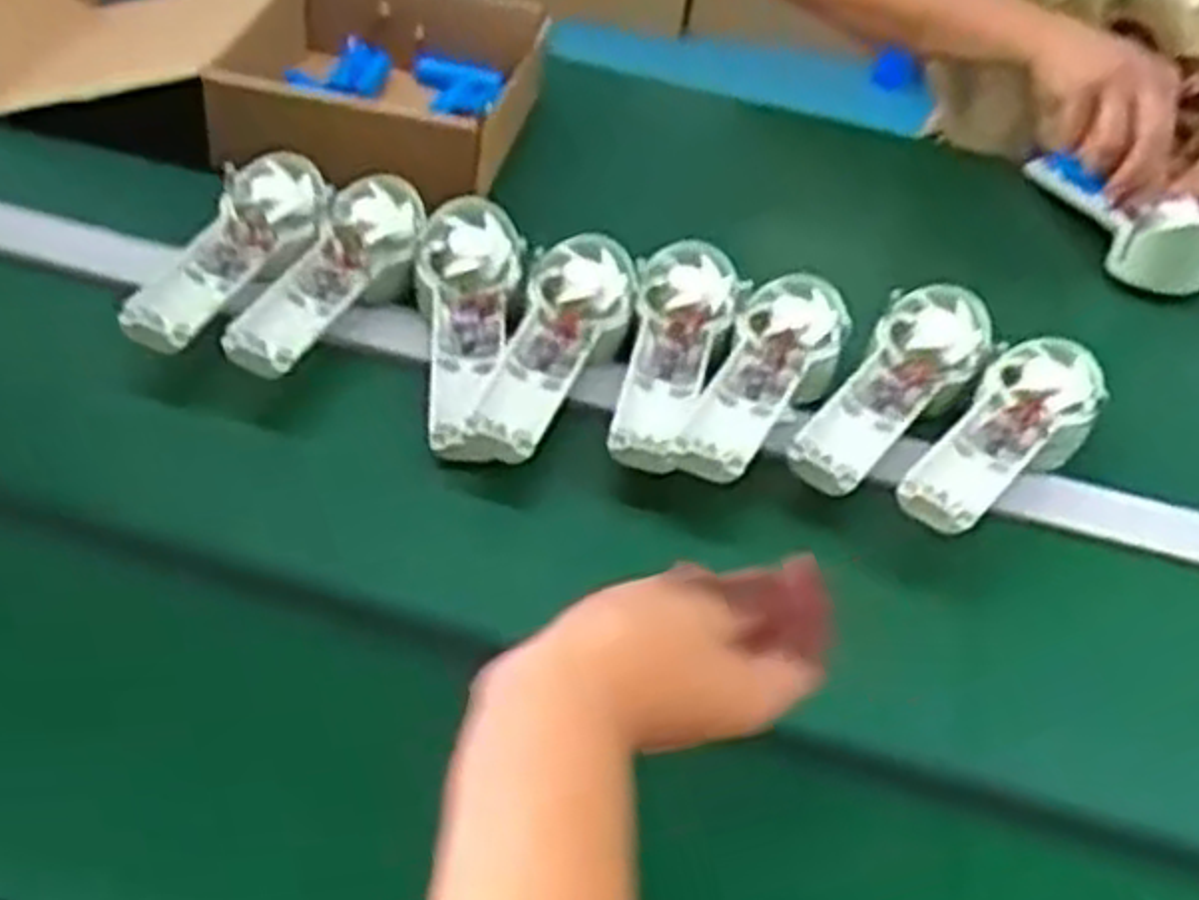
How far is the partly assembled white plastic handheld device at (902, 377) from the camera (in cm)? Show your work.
Endpoints: (970, 290), (823, 494)
True size ≈ 14.5 cm
Size in pixels = √((970 − 823)² + (494 − 290)²) = 251 px
Focal length ≈ 1300 px
Depth = focal length × true size ÷ size in pixels = 1300 × 14.5 ÷ 251 = 75.1 cm
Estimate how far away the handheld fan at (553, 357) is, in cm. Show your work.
Endpoints: (602, 234), (511, 464)
True size ≈ 14.4 cm
Size in pixels = √((602 − 511)² + (464 − 234)²) = 247 px
Depth = focal length × true size ÷ size in pixels = 1300 × 14.4 ÷ 247 = 75.8 cm
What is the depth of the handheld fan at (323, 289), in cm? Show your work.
Endpoints: (414, 187), (258, 376)
True size ≈ 14.7 cm
Size in pixels = √((414 − 258)² + (376 − 187)²) = 245 px
Depth = focal length × true size ÷ size in pixels = 1300 × 14.7 ÷ 245 = 78.0 cm
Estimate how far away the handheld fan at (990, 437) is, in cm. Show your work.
Endpoints: (1082, 345), (935, 532)
True size ≈ 13.1 cm
Size in pixels = √((1082 − 935)² + (532 − 345)²) = 238 px
Depth = focal length × true size ÷ size in pixels = 1300 × 13.1 ÷ 238 = 71.6 cm
